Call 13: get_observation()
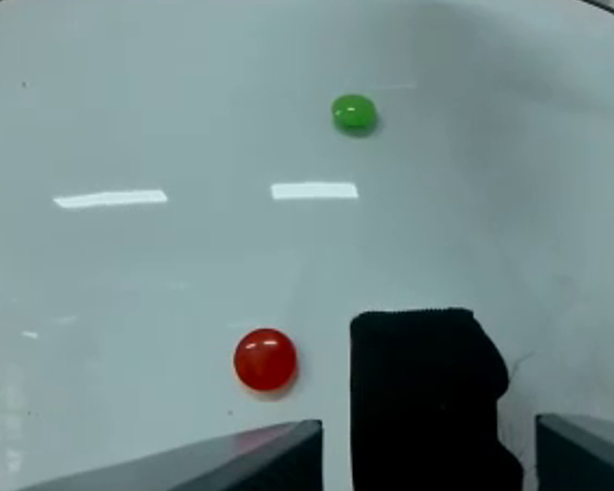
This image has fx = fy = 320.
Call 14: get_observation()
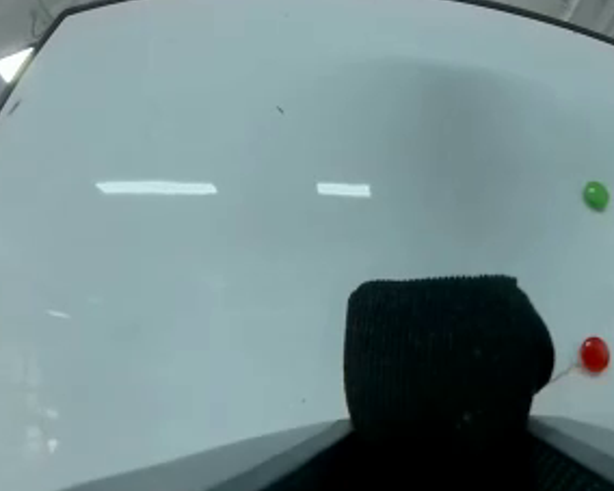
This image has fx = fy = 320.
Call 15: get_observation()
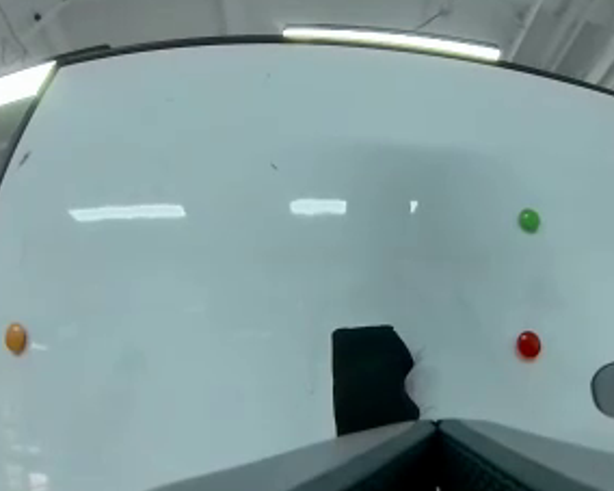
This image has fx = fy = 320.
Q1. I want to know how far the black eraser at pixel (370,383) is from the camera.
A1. Approximately 273 mm.

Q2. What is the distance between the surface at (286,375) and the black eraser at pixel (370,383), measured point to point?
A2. Approximately 78 mm.

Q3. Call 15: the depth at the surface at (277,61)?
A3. Approximately 465 mm.

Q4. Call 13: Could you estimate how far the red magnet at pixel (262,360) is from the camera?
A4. Approximately 158 mm.

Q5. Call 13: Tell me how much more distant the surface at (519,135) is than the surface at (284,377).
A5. Approximately 51 mm.

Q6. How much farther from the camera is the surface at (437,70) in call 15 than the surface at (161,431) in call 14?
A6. 230 mm.

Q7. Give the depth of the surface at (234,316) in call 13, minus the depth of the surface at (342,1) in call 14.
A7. -189 mm.

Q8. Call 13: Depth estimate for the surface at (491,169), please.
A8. Approximately 196 mm.

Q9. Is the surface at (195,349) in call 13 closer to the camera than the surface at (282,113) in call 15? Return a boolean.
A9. True

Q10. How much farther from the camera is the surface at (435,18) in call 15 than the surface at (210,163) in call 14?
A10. 1660 mm.

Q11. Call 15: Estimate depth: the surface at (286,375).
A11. Approximately 299 mm.

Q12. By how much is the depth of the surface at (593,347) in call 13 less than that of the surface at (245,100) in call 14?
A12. 170 mm.

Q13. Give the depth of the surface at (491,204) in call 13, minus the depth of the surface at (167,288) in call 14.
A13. -71 mm.

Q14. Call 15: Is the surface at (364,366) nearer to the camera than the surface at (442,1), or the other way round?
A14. The surface at (364,366).

